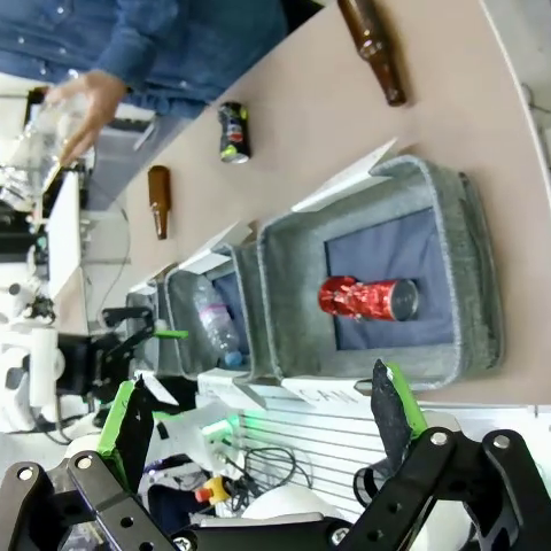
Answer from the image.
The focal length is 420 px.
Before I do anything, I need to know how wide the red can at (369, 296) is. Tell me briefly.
The red can at (369, 296) measures 4.3 centimetres across.
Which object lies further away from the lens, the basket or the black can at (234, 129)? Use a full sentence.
Looking at the basket and the black can at (234, 129), the one further back is the black can.
